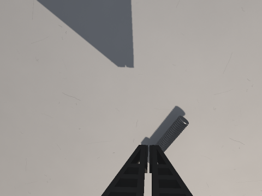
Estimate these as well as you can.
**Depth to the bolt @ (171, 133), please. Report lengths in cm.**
about 18.0 cm

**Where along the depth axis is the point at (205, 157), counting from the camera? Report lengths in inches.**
about 7.9 in

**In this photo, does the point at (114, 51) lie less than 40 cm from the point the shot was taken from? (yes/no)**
yes

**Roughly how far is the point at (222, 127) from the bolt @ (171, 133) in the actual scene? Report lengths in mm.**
about 53 mm

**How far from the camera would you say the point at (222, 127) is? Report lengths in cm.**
about 18.5 cm

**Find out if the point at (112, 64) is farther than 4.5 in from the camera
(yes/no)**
yes

